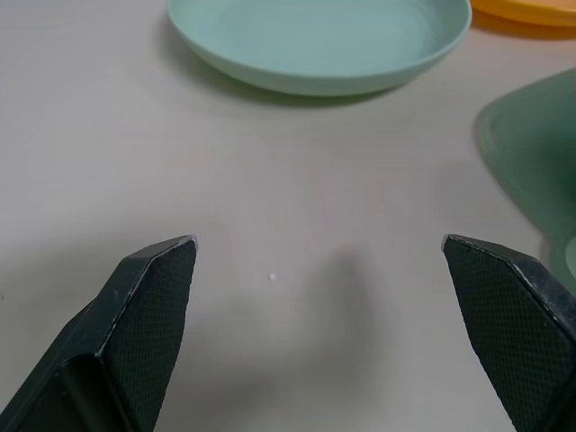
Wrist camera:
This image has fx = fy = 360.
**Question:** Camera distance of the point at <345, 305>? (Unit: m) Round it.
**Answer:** 0.13 m

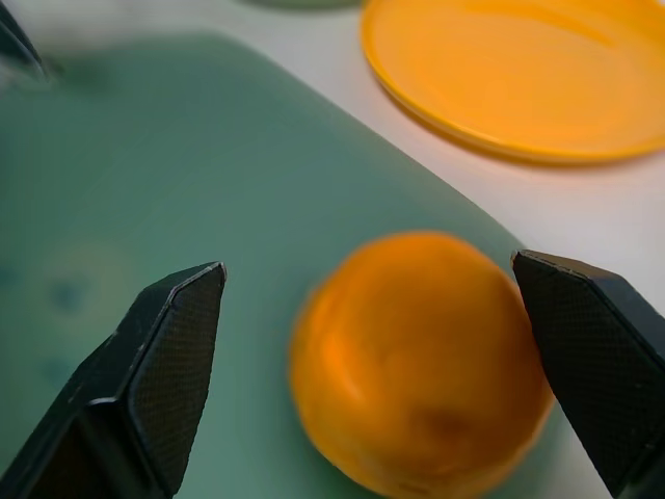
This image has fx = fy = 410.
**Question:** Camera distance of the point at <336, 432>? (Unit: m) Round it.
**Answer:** 0.09 m

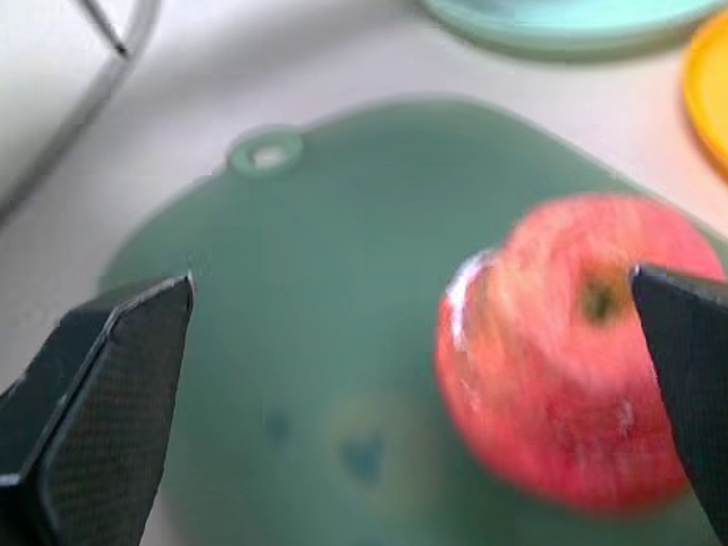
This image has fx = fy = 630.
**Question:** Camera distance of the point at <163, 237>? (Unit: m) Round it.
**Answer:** 0.27 m

